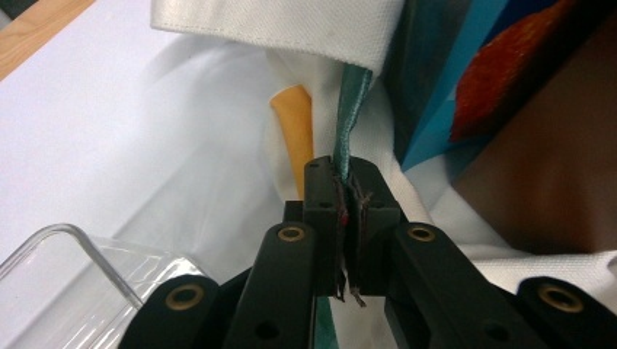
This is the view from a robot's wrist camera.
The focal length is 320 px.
**Question:** Between the surface at column 267, row 253 and the surface at column 160, row 245, what's the distance? Answer in a sentence.
**Answer:** The vector from the surface at column 267, row 253 to the surface at column 160, row 245 has a length of 129 mm.

**Question:** Is the surface at column 160, row 245 set back farther from the camera than the surface at column 63, row 141? True or false?
**Answer:** False

**Question:** What depth would a depth sensor at the camera report for the surface at column 25, row 163? Answer in a sentence.
**Answer:** The surface at column 25, row 163 is at a depth of 196 mm.

